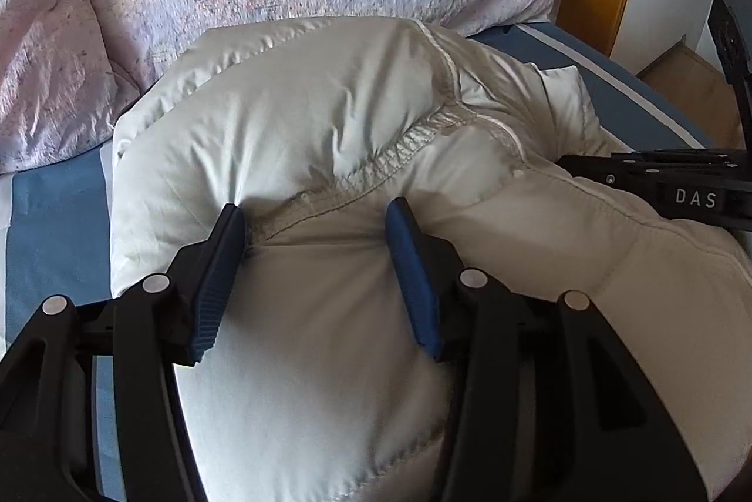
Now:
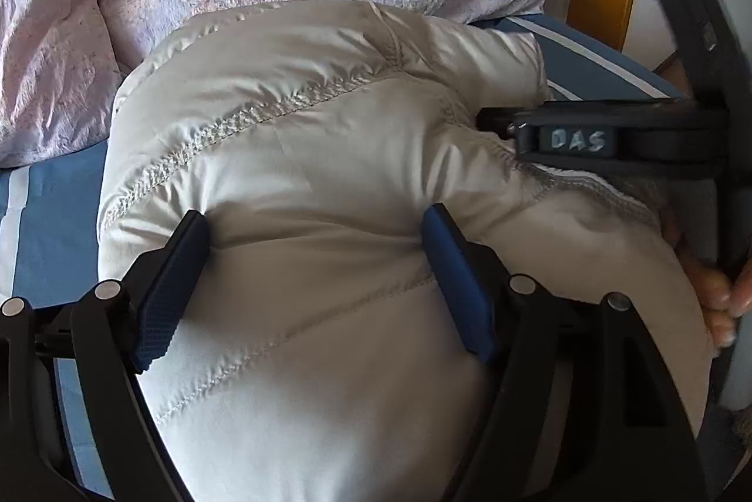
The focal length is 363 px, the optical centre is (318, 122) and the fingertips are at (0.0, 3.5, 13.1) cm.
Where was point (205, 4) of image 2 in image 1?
[212, 0]
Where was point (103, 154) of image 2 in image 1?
[97, 166]
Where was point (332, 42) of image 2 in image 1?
[392, 70]
